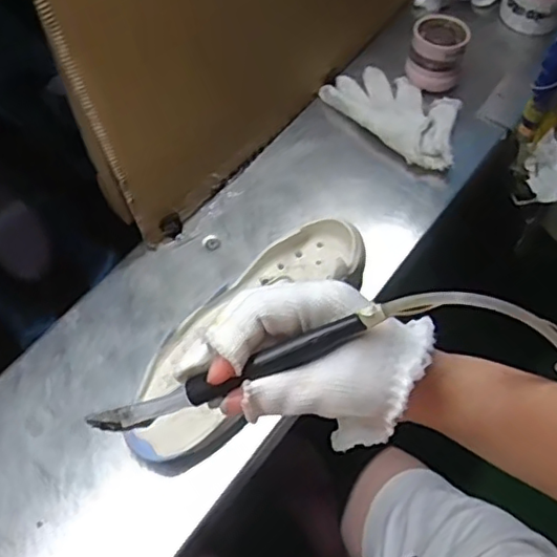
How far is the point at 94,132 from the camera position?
0.54 meters

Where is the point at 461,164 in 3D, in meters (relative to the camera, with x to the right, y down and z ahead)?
(0.216, -0.135, 0.750)

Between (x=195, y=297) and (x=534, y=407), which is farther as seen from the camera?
(x=195, y=297)

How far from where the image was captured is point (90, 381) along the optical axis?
0.61 metres

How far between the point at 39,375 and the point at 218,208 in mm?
252

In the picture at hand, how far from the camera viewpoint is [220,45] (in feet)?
2.54

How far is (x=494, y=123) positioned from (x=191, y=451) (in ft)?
1.73

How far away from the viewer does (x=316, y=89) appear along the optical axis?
0.81m

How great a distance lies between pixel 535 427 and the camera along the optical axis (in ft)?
1.11

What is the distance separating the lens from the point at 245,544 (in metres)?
1.20

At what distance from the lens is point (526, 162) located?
0.80 meters

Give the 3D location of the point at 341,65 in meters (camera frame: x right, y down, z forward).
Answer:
(0.083, -0.282, 0.835)

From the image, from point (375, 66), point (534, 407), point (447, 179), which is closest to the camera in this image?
point (534, 407)

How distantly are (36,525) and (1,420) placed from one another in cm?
10.3

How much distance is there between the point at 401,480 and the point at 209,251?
1.079ft

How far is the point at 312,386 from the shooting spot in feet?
1.09

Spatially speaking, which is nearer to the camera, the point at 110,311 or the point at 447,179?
the point at 110,311

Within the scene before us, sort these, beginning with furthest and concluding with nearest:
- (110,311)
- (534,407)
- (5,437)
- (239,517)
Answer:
(239,517), (110,311), (5,437), (534,407)

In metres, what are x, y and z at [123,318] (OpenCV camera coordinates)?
(-0.154, 0.039, 0.647)

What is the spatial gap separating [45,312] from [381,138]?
1.394 feet

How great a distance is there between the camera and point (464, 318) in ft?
2.38
